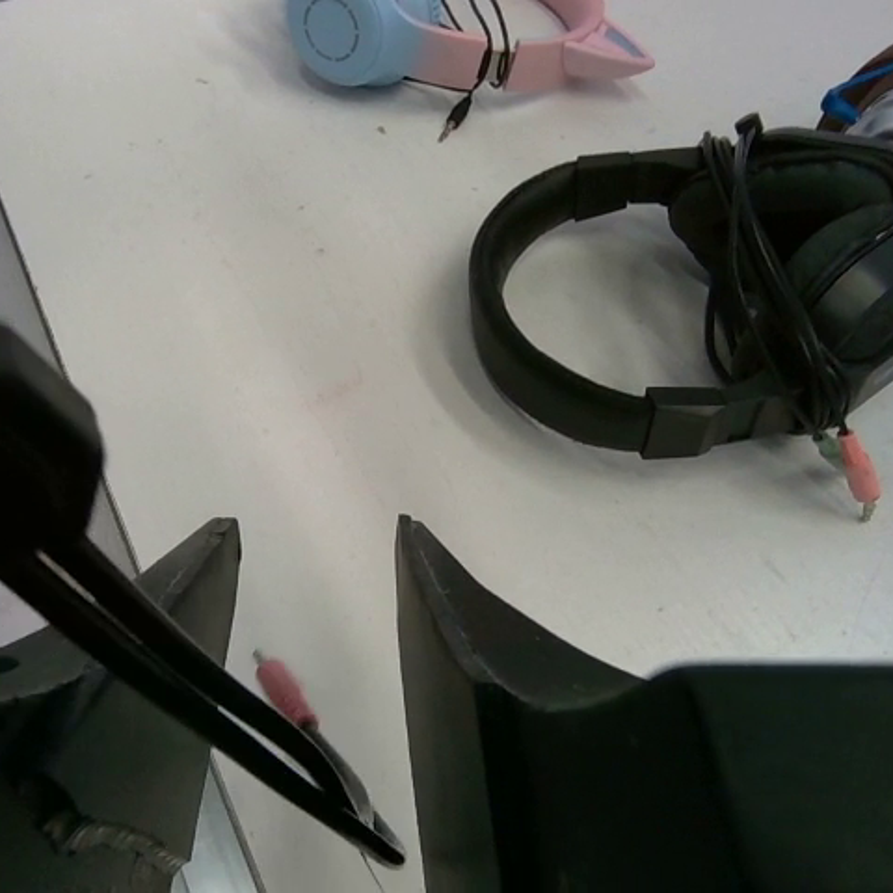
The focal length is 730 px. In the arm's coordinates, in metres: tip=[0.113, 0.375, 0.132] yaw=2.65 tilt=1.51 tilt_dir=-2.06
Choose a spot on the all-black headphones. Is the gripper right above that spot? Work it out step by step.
All-black headphones: pixel (813, 227)
Where the gripper would land: (329, 706)
Gap right in the image: about 0.188 m
Gap up in the image: about 0.163 m
Image right, in the arm's axes = (cos(yaw), sin(yaw)) = (cos(2.65), sin(2.65)) = (-0.882, 0.472)
Image up, in the arm's axes = (-sin(yaw), cos(yaw)) = (-0.472, -0.882)
Move = gap right * image right + gap up * image up = 0.188 * (-0.882, 0.472) + 0.163 * (-0.472, -0.882) = (-0.243, -0.055) m
Target = tip + move = (0.113, 0.375) + (-0.243, -0.055) = (-0.130, 0.320) m
Distance to move = sqrt((-0.243)^2 + (-0.055)^2) = 0.249 m
Lined up (within 0.02 m)? 0.249 >= 0.02, so no
